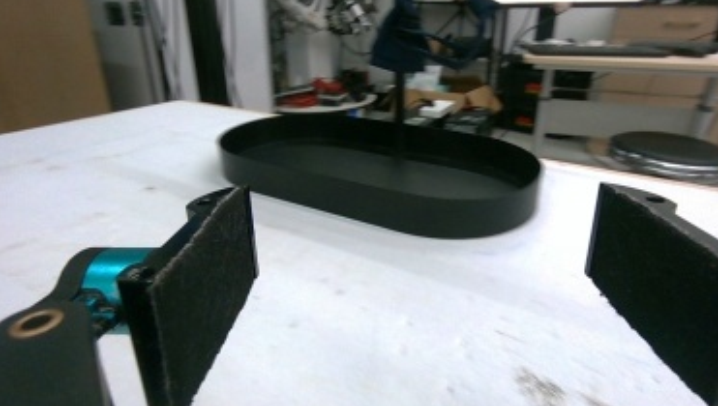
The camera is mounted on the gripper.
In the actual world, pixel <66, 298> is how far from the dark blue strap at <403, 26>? approx 35.5cm
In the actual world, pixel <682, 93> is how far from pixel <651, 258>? approx 218.6cm
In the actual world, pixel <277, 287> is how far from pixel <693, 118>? approx 179.0cm
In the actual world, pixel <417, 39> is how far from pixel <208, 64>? approx 120.9cm
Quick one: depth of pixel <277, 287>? I'd estimate 23.8cm.
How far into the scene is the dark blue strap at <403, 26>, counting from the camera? About 36.6cm from the camera.
